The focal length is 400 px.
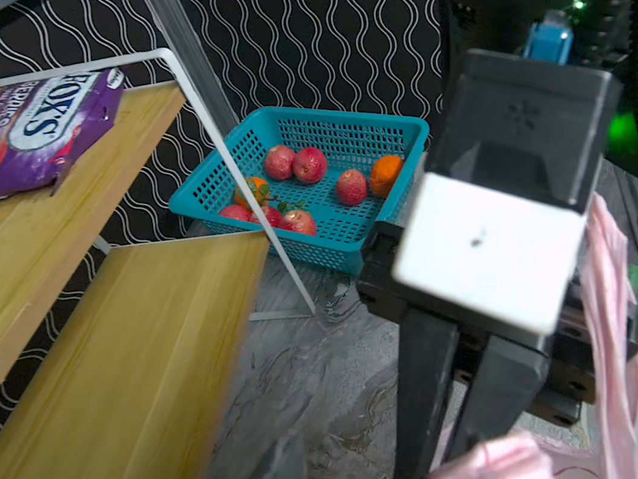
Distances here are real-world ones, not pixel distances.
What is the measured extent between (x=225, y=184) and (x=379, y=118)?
0.28 m

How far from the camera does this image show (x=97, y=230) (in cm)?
25.6

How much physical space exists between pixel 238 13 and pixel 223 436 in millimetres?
615

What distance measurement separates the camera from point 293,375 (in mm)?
527

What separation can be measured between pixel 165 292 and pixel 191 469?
0.18 m

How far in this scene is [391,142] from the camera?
65.6cm

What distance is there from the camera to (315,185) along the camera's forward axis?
74.8 cm

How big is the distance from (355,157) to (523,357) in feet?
2.05

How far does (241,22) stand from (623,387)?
764 millimetres

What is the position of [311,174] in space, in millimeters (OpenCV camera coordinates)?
(-8, -109, 720)

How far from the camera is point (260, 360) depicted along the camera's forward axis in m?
0.56

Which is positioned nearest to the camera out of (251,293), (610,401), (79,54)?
(610,401)

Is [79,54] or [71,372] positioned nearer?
[71,372]

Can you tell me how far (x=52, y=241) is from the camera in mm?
243

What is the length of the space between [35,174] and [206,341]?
7.27 inches

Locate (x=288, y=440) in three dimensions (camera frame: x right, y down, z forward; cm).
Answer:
(-0.6, 4.0, 9.0)

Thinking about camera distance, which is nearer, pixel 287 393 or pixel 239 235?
pixel 239 235

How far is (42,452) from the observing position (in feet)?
1.22

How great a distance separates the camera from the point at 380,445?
438mm

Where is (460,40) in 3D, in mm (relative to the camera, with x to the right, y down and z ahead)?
(54, -71, 144)

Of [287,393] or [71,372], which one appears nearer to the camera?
[71,372]

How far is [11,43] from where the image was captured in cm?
55.7

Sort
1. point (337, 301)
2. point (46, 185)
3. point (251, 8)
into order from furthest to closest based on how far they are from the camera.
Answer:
point (251, 8), point (337, 301), point (46, 185)
